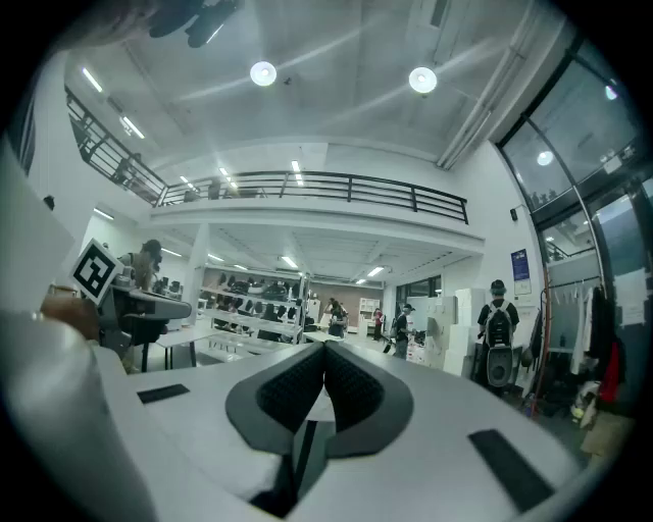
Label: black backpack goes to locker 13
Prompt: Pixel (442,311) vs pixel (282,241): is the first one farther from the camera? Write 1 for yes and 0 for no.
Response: 0

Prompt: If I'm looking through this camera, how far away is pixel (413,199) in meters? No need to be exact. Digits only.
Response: 2.7

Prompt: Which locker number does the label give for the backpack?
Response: Locker 13

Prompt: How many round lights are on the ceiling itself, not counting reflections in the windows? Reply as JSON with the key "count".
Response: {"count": 2}

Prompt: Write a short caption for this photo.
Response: Gripper's view of a busy two-level workspace

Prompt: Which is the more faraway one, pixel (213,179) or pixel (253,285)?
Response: pixel (213,179)

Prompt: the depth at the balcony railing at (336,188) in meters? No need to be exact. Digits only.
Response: 2.8

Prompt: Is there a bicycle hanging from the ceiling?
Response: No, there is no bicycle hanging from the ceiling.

